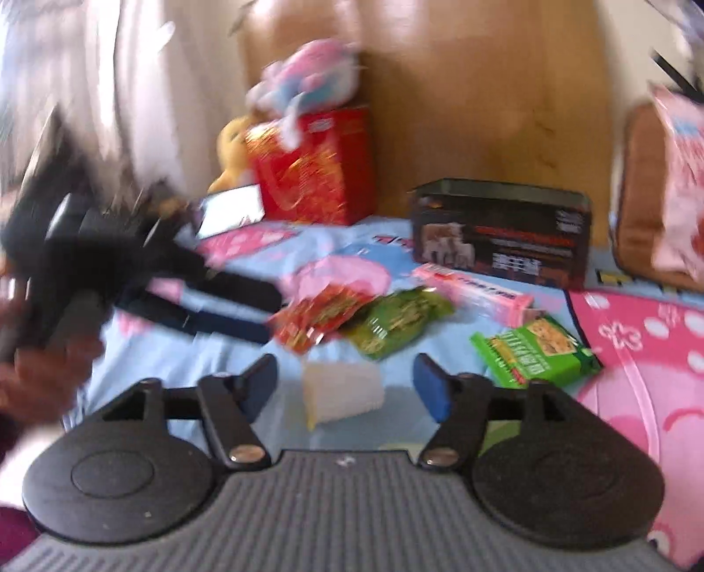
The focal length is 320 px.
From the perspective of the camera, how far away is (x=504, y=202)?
287 millimetres

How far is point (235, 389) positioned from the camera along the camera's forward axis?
0.279ft

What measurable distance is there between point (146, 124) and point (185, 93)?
0.204 metres

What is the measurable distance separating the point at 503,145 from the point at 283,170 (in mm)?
377

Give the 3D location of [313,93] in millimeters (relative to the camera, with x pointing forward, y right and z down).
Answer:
(451, -46, -295)

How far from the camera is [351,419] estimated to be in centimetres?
18.9

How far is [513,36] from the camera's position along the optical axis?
325 millimetres

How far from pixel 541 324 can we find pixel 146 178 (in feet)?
3.704

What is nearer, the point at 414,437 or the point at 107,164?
the point at 414,437

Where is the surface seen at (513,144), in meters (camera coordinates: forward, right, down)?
(0.419, 0.258, -0.211)

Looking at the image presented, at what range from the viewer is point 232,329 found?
0.664ft

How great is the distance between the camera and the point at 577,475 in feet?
0.136

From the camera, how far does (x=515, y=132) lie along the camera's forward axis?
0.408 m

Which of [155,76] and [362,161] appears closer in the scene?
[362,161]

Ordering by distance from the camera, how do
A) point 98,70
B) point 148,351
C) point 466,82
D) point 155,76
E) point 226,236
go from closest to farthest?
point 148,351
point 466,82
point 226,236
point 155,76
point 98,70

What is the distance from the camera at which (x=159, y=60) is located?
61.9cm

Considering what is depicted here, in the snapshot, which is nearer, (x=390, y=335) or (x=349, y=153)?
(x=390, y=335)

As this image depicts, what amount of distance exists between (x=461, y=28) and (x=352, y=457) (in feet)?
1.816

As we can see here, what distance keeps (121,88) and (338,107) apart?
893mm

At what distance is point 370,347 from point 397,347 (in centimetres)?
2.0

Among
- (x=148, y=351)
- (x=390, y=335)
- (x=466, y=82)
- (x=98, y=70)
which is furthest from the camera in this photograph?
(x=98, y=70)

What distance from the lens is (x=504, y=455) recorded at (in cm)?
5.2

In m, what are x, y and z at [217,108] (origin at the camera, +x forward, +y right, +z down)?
(0.773, -0.351, -0.483)
